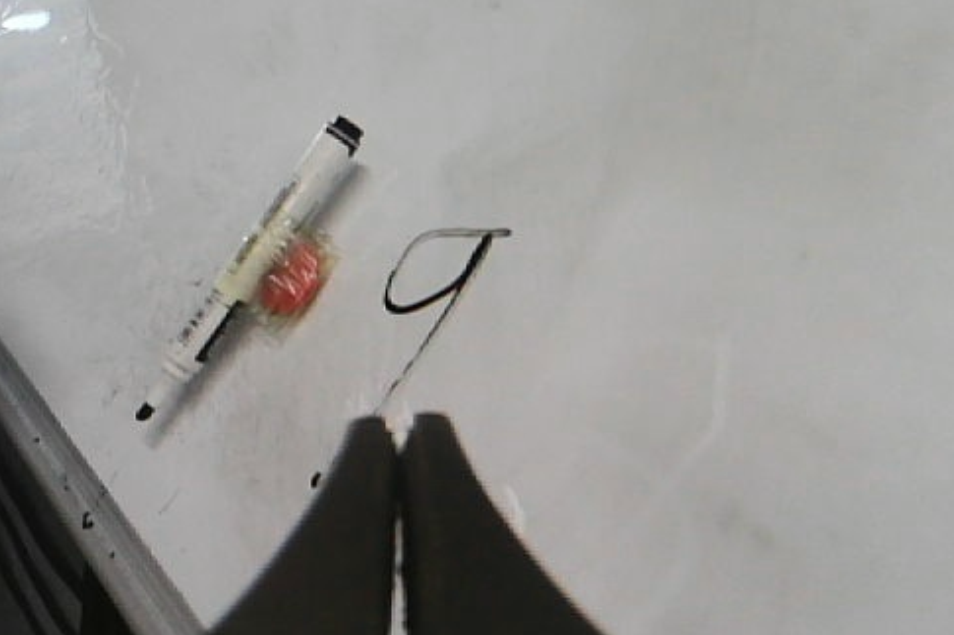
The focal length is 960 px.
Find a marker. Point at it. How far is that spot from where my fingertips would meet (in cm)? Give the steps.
Where the fingertips would meet: at (410, 484), depth ≈ 11.7 cm
Marker: at (329, 156), depth ≈ 36.3 cm
Ahead = object depth - fingertip depth = 36.3 - 11.7 = 24.6 cm
Right of the fingertips ≈ -2.9 cm
Down from the fingertips ≈ -5.7 cm
Distance = sqrt(ahead^2 + right^2 + down^2) = sqrt(24.6^2 + (-2.9)^2 + (-5.7)^2) = 25.4 cm
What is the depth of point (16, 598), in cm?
61.7
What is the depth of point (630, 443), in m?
0.27
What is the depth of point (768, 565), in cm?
24.1
